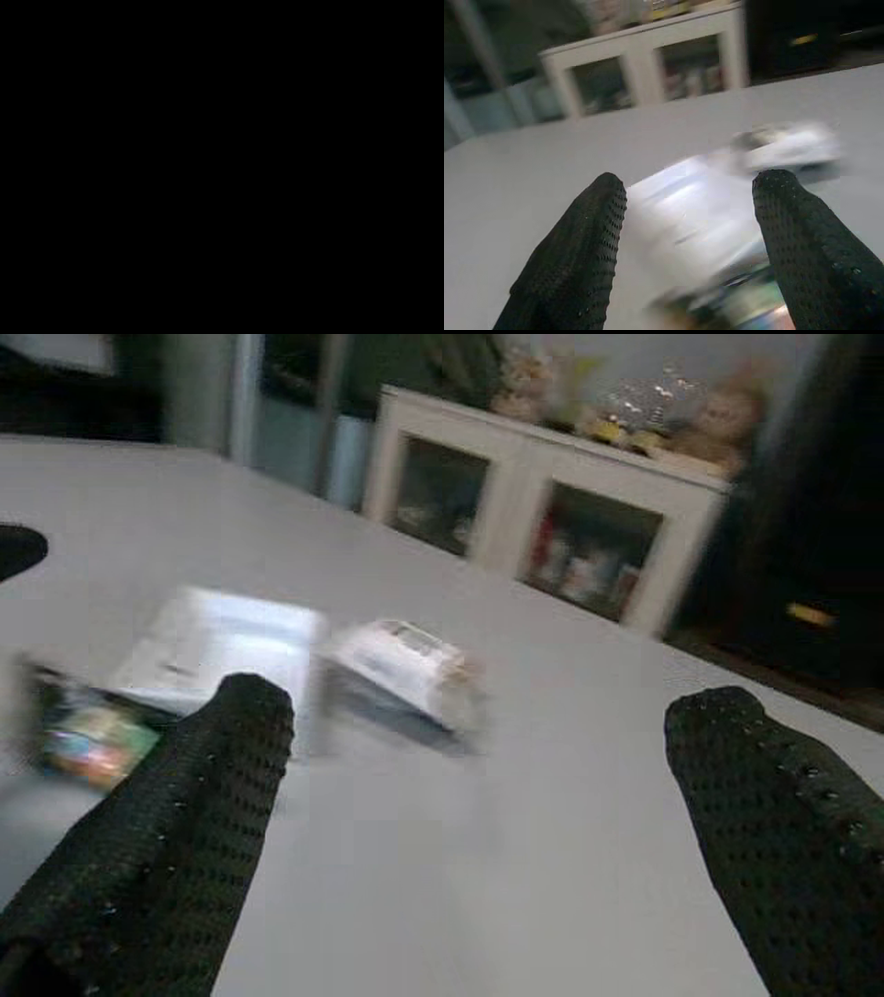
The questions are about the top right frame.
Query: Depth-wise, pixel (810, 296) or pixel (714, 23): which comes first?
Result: Pixel (810, 296).
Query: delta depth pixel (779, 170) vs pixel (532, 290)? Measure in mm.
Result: About 36 millimeters.
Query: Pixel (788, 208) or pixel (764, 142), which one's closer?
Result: Pixel (788, 208).
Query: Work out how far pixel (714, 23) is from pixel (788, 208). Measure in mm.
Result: About 978 millimeters.
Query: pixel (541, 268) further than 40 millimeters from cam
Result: Yep.
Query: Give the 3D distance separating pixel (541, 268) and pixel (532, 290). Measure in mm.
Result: About 5 millimeters.
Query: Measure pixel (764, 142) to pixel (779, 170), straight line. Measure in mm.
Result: About 196 millimeters.
